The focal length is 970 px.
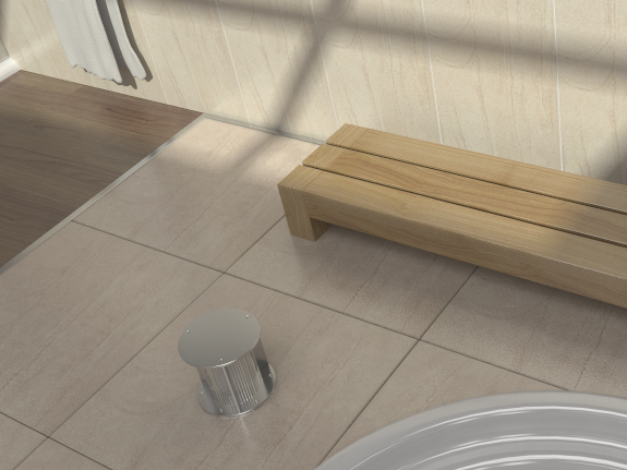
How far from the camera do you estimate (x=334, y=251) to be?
210 centimetres

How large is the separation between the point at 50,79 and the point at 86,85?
152 mm

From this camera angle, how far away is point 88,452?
178 centimetres

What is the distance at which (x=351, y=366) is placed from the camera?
1.81m

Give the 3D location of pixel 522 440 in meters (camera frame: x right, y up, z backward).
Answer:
(0.36, -0.36, -1.65)

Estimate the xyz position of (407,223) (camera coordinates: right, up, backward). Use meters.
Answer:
(0.19, 0.02, -1.91)

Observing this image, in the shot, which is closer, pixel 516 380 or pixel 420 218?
pixel 516 380

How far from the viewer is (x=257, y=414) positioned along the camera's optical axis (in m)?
1.77

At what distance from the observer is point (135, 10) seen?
8.55 feet

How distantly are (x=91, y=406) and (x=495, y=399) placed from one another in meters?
0.77

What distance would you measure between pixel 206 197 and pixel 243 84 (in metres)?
0.35

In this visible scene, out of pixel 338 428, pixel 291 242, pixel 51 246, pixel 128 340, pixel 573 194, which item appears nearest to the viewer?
pixel 338 428

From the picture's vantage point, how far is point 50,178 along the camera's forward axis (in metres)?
2.58

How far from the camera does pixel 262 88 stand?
249 cm

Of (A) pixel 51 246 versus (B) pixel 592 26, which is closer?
(B) pixel 592 26

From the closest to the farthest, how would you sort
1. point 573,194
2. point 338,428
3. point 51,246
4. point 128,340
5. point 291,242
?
point 338,428 → point 573,194 → point 128,340 → point 291,242 → point 51,246

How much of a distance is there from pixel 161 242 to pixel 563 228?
36.8 inches

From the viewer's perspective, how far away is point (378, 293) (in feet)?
6.43

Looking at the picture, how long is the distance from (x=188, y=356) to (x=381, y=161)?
63cm

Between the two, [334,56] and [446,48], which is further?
[334,56]

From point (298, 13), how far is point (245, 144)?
416 mm

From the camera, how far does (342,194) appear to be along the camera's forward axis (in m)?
2.02

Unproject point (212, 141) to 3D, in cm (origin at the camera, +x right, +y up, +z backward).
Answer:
(-26, 25, -257)
